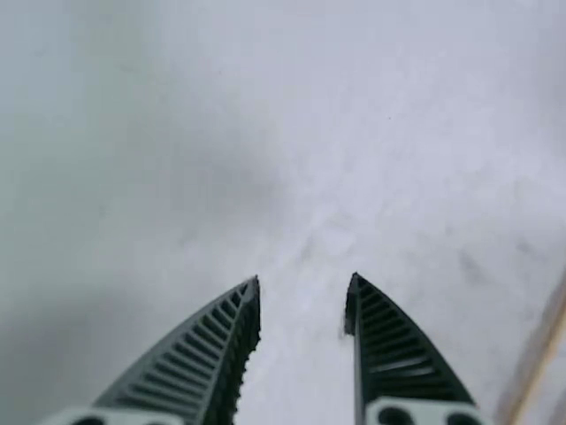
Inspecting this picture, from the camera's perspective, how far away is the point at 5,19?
194mm

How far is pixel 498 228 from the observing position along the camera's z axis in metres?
0.185

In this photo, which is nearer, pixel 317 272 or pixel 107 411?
pixel 107 411

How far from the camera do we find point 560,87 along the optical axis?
0.196 meters

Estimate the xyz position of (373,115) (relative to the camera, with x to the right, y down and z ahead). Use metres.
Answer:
(0.043, -0.047, 0.191)

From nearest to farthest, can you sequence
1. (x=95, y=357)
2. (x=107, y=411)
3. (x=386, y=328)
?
(x=107, y=411)
(x=386, y=328)
(x=95, y=357)

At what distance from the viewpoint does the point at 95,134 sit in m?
0.187

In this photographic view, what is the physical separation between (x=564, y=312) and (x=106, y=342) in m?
0.203

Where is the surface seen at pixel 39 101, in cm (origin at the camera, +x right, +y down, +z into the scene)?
(-11.5, -5.3, 18.8)

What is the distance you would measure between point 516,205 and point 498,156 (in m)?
0.025

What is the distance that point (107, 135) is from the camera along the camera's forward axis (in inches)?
7.35

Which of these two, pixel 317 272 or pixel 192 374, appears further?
pixel 317 272

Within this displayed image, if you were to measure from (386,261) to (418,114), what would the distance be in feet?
0.237

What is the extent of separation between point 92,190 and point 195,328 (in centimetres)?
11.1

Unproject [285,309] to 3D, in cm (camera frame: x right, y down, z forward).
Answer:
(0.1, 4.2, 17.7)

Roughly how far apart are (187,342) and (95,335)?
0.098m

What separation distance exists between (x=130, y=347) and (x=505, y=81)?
21.4 cm

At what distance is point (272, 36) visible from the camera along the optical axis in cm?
19.6

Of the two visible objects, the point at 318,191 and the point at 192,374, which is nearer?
the point at 192,374

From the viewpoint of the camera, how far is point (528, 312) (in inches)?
7.06

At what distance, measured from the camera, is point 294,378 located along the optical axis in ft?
0.567

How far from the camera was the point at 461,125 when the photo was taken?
192 millimetres

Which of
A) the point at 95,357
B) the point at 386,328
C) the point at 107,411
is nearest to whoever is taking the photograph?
the point at 107,411
